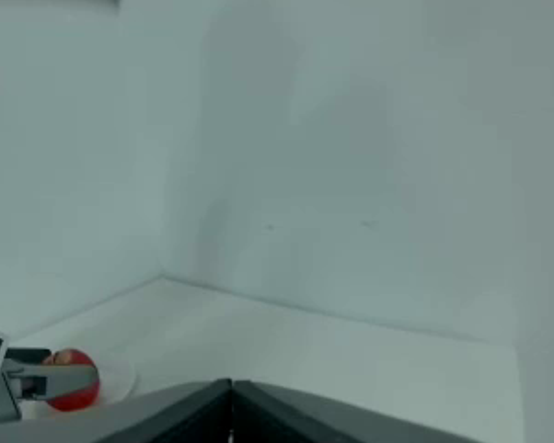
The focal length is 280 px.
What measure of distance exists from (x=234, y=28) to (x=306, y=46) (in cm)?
15.6

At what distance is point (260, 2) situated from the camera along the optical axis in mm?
413

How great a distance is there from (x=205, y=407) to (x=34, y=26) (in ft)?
2.893

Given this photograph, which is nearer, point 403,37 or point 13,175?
point 403,37

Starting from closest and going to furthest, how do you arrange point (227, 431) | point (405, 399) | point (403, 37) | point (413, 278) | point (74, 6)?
point (227, 431), point (405, 399), point (403, 37), point (413, 278), point (74, 6)

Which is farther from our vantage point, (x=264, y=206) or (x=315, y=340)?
(x=264, y=206)

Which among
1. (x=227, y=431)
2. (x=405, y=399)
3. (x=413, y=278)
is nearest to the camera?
(x=227, y=431)

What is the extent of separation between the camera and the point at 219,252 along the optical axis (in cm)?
59.3

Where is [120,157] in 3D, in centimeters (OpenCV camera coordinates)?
(-41.9, -18.2, 67.3)

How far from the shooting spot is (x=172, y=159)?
61.4 cm

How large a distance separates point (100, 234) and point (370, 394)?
677mm

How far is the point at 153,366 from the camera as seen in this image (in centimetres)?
35.9

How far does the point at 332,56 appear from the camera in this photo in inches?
14.92

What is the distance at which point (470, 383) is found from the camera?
276 mm

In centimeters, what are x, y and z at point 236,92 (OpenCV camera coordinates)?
(-6.9, -23.5, 48.0)

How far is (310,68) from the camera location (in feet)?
1.316

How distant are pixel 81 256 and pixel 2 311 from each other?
230 mm

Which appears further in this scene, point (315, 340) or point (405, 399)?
point (315, 340)

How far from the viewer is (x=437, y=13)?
0.955 feet

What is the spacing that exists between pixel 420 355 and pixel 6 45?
1.020m

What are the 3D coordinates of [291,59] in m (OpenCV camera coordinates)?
(0.028, -0.255, 0.412)

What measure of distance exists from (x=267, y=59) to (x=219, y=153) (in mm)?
196

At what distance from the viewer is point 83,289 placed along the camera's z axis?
22.75 inches
